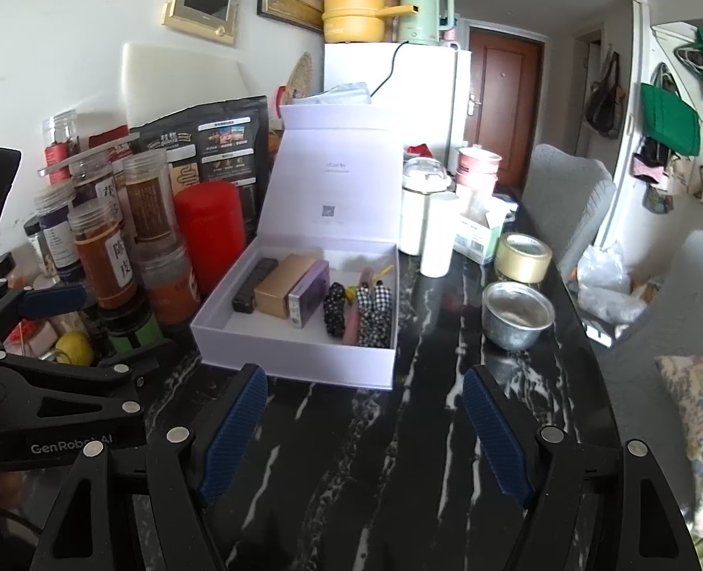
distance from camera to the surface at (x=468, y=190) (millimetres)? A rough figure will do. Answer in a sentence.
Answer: Seen from the camera, the surface at (x=468, y=190) lies at a depth of 555 mm.
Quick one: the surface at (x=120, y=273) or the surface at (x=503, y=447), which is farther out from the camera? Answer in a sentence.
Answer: Measured from the camera, the farther of the surface at (x=503, y=447) and the surface at (x=120, y=273) is the surface at (x=120, y=273).
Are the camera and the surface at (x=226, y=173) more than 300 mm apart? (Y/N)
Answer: Y
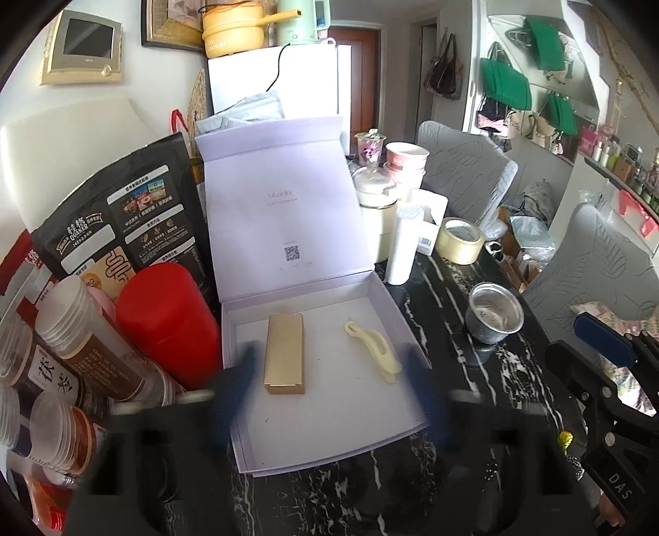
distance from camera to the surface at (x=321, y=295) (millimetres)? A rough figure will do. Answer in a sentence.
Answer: Seen from the camera, the surface at (x=321, y=295) lies at a depth of 367 mm.
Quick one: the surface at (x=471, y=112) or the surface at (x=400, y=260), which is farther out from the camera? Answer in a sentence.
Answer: Measured from the camera, the farther of the surface at (x=400, y=260) and the surface at (x=471, y=112) is the surface at (x=471, y=112).
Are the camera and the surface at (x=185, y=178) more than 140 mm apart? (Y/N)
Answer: Y
